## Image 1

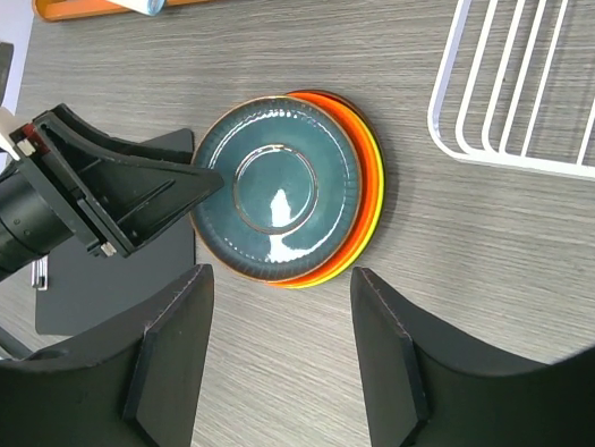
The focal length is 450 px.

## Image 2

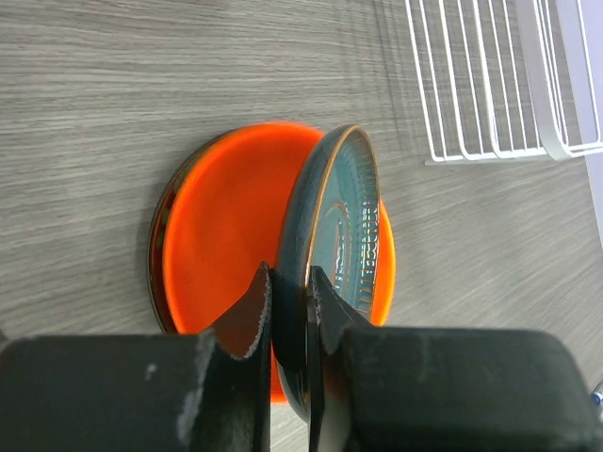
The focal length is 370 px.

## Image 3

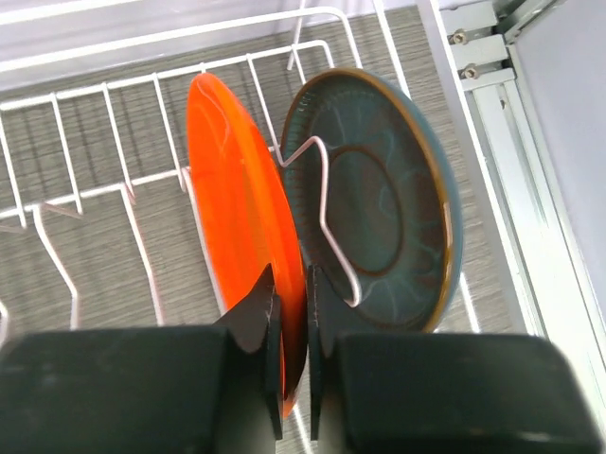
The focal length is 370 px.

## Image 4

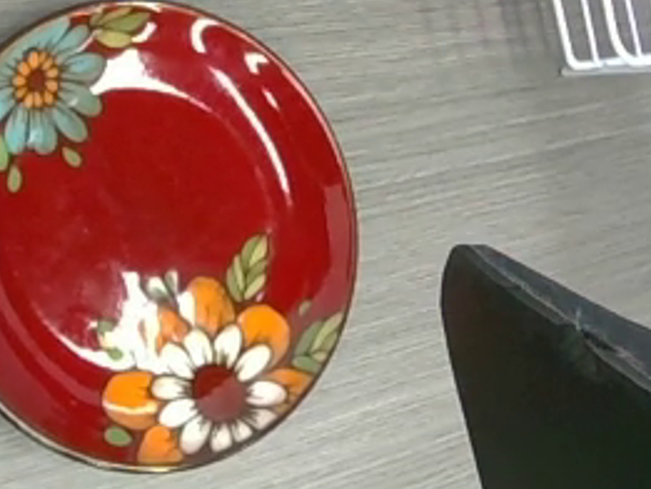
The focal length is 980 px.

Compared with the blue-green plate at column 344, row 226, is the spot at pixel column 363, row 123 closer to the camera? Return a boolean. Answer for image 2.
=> false
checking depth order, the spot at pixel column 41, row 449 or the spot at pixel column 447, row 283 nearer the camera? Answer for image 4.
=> the spot at pixel column 447, row 283
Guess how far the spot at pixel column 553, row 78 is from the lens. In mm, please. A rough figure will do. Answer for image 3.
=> 305mm
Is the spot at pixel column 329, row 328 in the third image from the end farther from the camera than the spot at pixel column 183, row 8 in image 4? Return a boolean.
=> false
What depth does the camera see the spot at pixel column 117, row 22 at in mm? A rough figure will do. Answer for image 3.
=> 199mm
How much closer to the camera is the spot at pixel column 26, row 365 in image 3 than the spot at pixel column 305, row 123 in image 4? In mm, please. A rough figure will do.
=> 330mm
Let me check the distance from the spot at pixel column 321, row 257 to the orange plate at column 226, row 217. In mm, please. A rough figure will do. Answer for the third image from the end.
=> 54mm
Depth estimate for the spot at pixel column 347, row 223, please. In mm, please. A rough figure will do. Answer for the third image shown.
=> 198mm
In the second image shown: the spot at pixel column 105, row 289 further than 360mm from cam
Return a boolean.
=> false
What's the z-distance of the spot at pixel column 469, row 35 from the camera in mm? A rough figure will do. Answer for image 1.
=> 309mm
